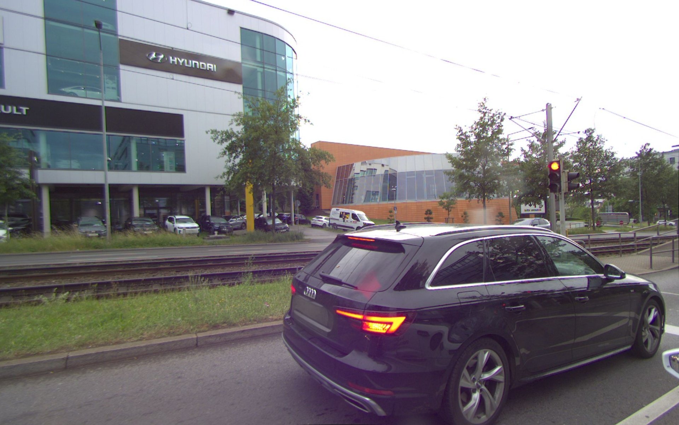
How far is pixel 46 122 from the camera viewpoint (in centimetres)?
2669

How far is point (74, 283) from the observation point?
742cm

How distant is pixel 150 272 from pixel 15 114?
26244 mm

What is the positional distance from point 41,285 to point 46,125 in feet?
88.1

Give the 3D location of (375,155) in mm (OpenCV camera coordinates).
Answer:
(6850, -11910, 72278)

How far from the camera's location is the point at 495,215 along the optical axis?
169 ft

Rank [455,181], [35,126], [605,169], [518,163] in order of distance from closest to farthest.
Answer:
[35,126] → [518,163] → [455,181] → [605,169]

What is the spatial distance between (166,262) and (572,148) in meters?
58.6

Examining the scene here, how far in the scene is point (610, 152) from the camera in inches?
1900

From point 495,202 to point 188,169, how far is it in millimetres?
45536

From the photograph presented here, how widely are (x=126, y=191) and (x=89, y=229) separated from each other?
14.6 metres

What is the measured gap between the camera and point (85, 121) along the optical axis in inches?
1100

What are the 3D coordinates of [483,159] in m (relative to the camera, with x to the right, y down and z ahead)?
(15.48, -5.81, 38.15)

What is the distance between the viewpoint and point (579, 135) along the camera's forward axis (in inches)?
2019

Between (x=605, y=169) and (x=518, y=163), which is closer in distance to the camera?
(x=518, y=163)

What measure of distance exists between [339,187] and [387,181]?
1600 centimetres

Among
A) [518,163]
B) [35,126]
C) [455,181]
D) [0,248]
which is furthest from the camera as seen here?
[455,181]

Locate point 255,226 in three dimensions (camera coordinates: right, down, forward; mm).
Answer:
(-6336, 775, 25482)

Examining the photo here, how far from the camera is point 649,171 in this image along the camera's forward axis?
60.3 meters

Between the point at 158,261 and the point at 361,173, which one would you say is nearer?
the point at 158,261

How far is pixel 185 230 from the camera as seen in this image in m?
27.6

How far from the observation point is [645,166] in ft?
190

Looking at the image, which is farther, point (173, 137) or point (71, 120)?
point (173, 137)
